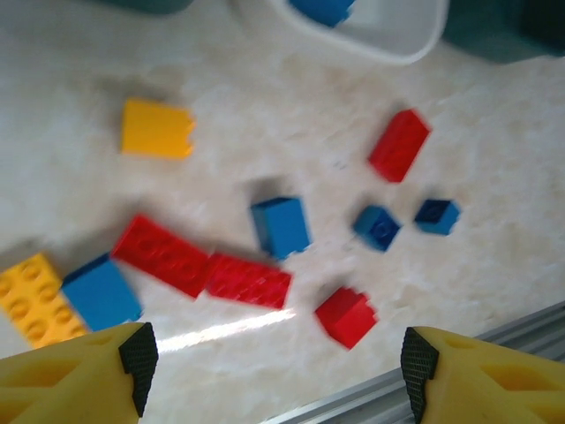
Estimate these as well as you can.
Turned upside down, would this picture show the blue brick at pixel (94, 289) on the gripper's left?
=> No.
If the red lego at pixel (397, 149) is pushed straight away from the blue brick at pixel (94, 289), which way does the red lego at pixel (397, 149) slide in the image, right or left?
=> Right.
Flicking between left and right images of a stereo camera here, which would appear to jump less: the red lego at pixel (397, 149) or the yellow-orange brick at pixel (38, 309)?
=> The red lego.
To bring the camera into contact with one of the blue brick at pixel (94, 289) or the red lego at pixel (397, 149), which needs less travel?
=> The blue brick.
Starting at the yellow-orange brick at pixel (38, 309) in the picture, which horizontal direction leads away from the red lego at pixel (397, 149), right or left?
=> Left.
